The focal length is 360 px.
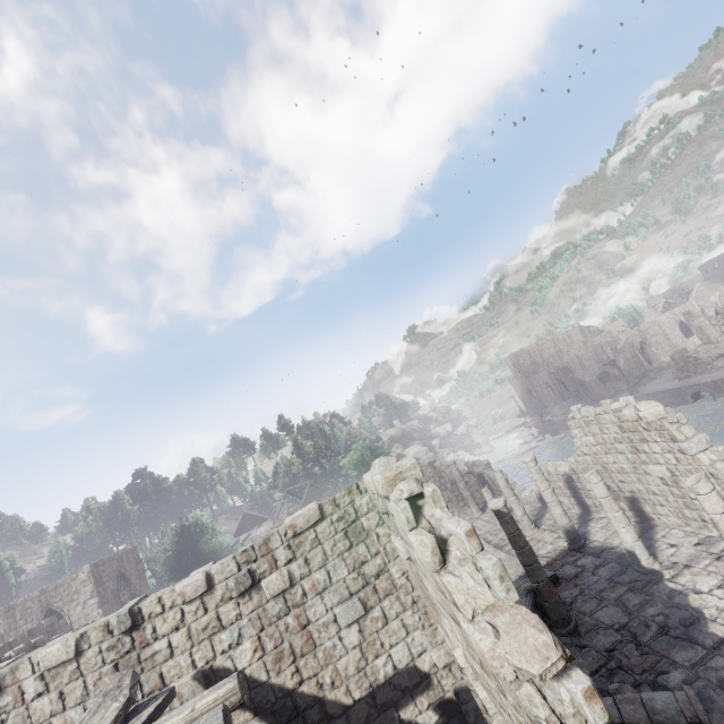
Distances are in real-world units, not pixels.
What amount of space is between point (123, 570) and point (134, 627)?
27.4 meters

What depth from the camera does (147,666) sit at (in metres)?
7.08

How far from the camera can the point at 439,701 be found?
738cm

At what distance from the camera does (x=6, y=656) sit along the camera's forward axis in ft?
28.7

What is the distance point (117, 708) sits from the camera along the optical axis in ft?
18.2

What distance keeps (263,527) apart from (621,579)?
4813 centimetres

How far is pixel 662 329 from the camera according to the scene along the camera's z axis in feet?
181

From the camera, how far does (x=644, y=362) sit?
53.2 m

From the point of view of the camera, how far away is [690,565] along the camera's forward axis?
434 inches

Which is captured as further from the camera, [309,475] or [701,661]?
[309,475]

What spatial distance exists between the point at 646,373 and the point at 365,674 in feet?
197

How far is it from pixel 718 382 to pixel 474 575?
42408 millimetres

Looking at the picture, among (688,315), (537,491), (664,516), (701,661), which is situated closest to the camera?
(701,661)

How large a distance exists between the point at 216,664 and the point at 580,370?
8267 cm

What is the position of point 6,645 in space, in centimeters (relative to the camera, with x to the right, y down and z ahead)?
(-1818, 1448, 1850)

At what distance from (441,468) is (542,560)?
12595 millimetres

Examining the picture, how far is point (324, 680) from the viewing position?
7312mm

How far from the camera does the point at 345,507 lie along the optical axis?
834 centimetres

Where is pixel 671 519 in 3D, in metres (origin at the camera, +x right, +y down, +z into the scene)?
(11.32, 5.77, 13.24)

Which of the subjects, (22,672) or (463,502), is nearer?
(22,672)

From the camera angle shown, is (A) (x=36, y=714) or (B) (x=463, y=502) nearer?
(A) (x=36, y=714)

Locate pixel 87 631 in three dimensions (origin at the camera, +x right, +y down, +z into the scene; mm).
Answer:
(-5399, 5310, 7125)

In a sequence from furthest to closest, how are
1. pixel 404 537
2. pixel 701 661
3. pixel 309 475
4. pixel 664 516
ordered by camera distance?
pixel 309 475
pixel 664 516
pixel 701 661
pixel 404 537
